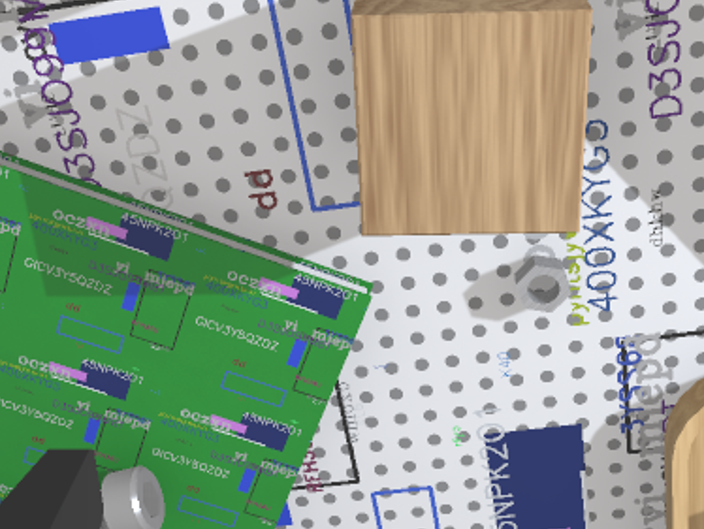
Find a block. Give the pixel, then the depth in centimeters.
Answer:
(471, 98), 27.4 centimeters

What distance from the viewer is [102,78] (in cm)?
33.9

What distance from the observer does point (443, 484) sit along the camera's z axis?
1.304ft

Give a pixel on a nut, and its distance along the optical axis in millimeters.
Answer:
(543,298), 356 millimeters

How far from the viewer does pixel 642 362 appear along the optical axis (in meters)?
0.369

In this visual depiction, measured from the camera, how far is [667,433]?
0.378 metres

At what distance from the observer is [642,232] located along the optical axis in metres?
0.349

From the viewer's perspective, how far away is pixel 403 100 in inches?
10.83

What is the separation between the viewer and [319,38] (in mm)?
329

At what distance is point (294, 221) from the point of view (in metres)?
0.355

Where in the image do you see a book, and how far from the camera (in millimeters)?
(127, 381), 374 millimeters
